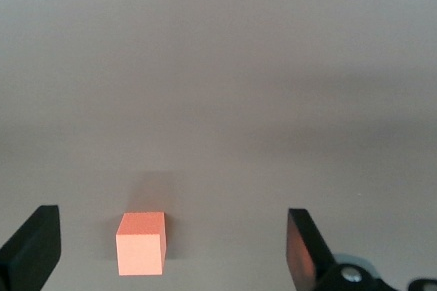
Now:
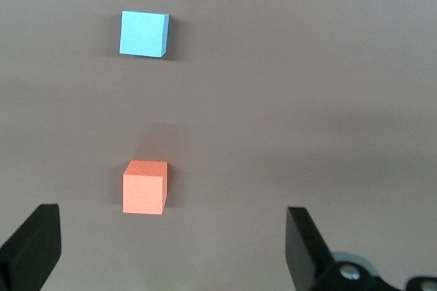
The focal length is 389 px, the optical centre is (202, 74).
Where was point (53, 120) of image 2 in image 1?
[34, 176]
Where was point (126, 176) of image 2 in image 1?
[119, 236]
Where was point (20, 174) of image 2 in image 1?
[3, 236]
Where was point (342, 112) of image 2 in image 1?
[352, 145]
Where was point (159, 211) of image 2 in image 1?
[158, 271]
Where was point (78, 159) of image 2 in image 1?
[66, 215]
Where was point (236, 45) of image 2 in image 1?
[231, 81]
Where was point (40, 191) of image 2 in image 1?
hidden
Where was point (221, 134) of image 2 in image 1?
[221, 178]
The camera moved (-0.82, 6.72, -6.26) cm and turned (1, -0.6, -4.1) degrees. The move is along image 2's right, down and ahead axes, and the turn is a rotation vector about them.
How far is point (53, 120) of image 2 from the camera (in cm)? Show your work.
Match in image 1: (34, 176)
Lens distortion: small
Corrected for the turn = (34, 176) rotated by (-1, 0.6, 4.1) degrees = (31, 171)
Parallax in y = 171 - 120 = 51 px
Pixels from centre = 171 - 74 = 97 px
Depth = (focal length * move down - pixels from centre * move ahead) / parallax = (389 * 6.72 - 97 * (-6.26)) / 51 = (2614.08 - (-607.22)) / 51 = 3221.3 / 51 = 63.2 cm
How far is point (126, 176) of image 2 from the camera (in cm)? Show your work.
Match in image 1: (119, 236)
Lens distortion: small
Corrected for the turn = (119, 236) rotated by (-1, 0.6, 4.1) degrees = (111, 237)
Parallax in y = 237 - 176 = 61 px
Pixels from centre = 237 - 74 = 163 px
Depth = (focal length * move down - pixels from centre * move ahead) / parallax = (389 * 6.72 - 163 * (-6.26)) / 61 = (2614.08 - (-1020.38)) / 61 = 3634.46 / 61 = 59.6 cm
